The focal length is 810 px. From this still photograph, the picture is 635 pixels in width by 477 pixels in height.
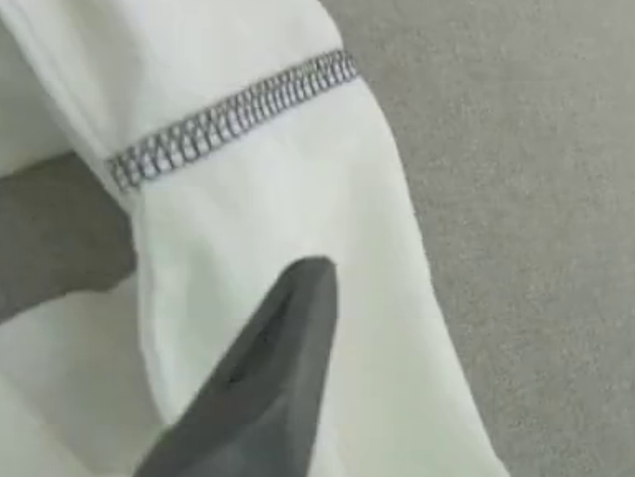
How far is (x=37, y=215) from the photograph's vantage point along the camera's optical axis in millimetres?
194

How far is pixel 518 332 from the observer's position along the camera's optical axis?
0.289 meters

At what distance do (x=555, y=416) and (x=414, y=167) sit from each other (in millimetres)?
105

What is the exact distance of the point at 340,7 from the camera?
0.287m

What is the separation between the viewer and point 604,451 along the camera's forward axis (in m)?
0.300

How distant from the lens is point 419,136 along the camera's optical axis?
0.290 m

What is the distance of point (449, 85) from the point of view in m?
0.313

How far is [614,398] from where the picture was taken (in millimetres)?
314

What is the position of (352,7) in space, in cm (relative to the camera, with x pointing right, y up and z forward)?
(1.3, 8.4, 29.1)

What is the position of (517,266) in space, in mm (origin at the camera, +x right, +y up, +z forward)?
(76, -10, 302)

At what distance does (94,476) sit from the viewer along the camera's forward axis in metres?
0.179

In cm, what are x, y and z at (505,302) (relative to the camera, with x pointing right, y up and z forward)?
(6.9, -2.3, 29.0)

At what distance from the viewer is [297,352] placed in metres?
0.098
